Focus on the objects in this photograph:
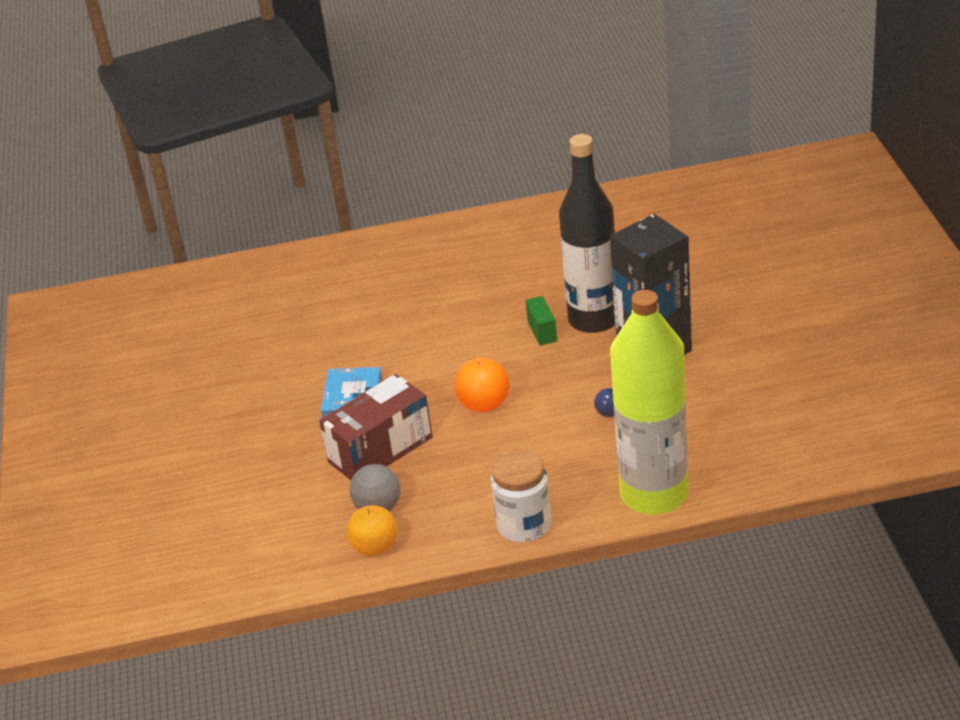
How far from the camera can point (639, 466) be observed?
216.5 cm

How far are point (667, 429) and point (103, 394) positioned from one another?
2.824ft

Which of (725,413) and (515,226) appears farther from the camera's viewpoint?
(515,226)

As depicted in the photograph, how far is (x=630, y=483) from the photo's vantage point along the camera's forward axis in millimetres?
2195

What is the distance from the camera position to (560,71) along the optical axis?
181.86 inches

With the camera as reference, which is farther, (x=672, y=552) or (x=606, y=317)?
(x=672, y=552)

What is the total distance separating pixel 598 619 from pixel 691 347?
2.675 feet

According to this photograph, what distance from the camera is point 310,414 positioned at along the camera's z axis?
95.72 inches

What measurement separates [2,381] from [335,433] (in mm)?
1758

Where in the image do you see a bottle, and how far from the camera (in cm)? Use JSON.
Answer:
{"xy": [650, 410], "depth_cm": 210.3}

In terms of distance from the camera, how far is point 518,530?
2176 millimetres

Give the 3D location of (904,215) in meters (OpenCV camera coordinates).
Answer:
(0.645, -0.220, 2.658)

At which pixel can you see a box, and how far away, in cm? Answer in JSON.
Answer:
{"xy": [376, 426], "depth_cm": 228.1}

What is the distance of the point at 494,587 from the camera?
3191 millimetres

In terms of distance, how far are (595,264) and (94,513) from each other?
76.0cm

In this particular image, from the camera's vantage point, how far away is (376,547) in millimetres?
2172

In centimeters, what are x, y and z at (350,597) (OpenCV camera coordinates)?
(-16.0, 29.3, 215.5)

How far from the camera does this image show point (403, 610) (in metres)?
3.169

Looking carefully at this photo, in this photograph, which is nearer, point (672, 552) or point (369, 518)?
point (369, 518)
